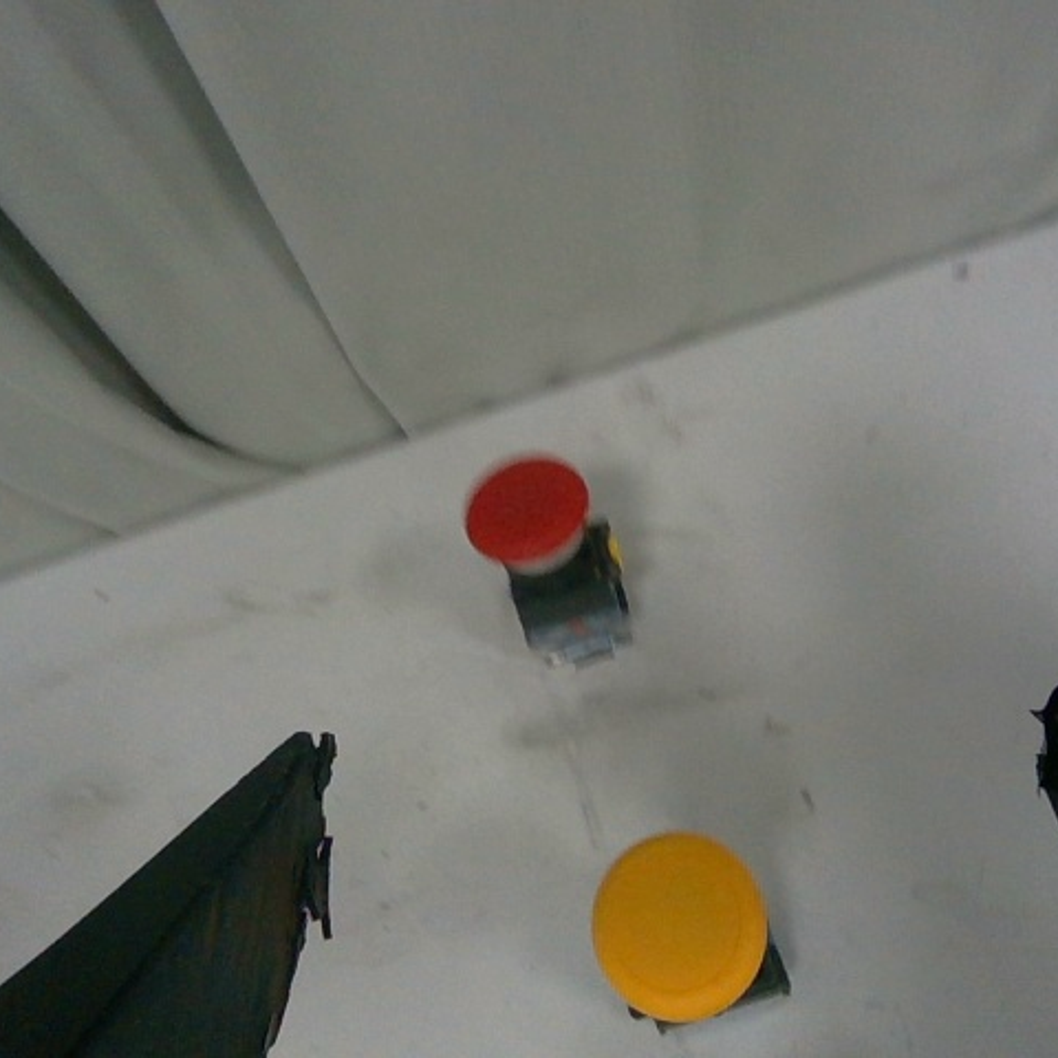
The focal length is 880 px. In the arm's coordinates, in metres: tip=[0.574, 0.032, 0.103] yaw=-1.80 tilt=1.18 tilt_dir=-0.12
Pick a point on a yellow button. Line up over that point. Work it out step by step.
Yellow button: at (679, 913)
Where the gripper would land: (738, 943)
Gap right in the image ≈ -0.012 m
Gap up in the image ≈ 0.006 m
Image right, in the arm's axes = (cos(yaw), sin(yaw)) = (cos(-1.80), sin(-1.80)) = (-0.227, -0.974)
Image up, in the arm's axes = (-sin(yaw), cos(yaw)) = (0.974, -0.227)
Move = gap right * image right + gap up * image up = -0.012 * (-0.227, -0.974) + 0.006 * (0.974, -0.227) = (0.009, 0.010) m
Goal = tip + move = (0.574, 0.032) + (0.009, 0.010) = (0.583, 0.042) m
Length of the move = sqrt(0.009^2 + 0.010^2) = 0.013 m
Lined up before moving (within 0.02 m)? 0.013 < 0.02, so yes
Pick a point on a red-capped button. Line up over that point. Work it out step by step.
Red-capped button: at (527, 508)
Where the gripper would land: (738, 943)
Gap right in the image ≈ -0.049 m
Gap up in the image ≈ 0.122 m
Image right, in the arm's axes = (cos(yaw), sin(yaw)) = (cos(-1.80), sin(-1.80)) = (-0.227, -0.974)
Image up, in the arm's axes = (-sin(yaw), cos(yaw)) = (0.974, -0.227)
Move = gap right * image right + gap up * image up = -0.049 * (-0.227, -0.974) + 0.122 * (0.974, -0.227) = (0.130, 0.020) m
Goal = tip + move = (0.574, 0.032) + (0.130, 0.020) = (0.704, 0.052) m
Length of the move = sqrt(0.130^2 + 0.020^2) = 0.132 m
Lined up before moving (within 0.02 m)? 0.132 >= 0.02, so no
